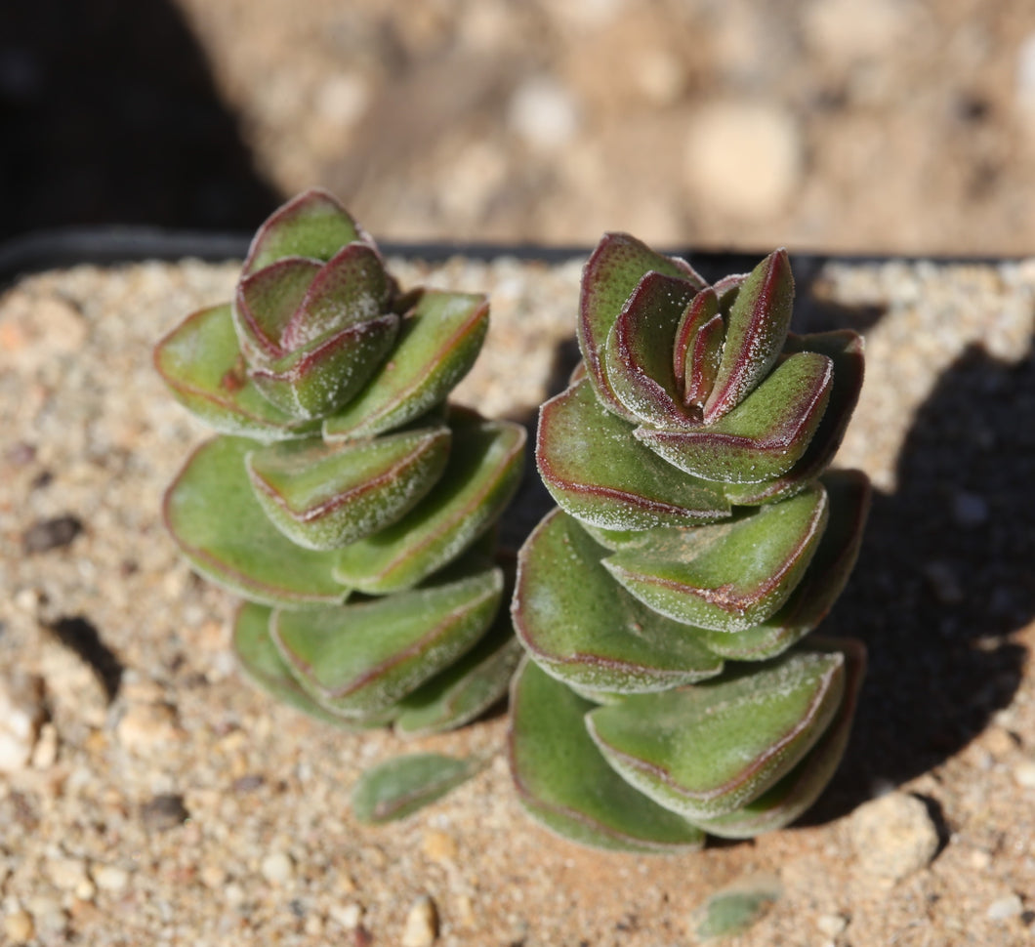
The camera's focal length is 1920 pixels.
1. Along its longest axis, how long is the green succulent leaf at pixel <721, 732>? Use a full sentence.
The estimate for the length of the green succulent leaf at pixel <721, 732> is 2 cm.
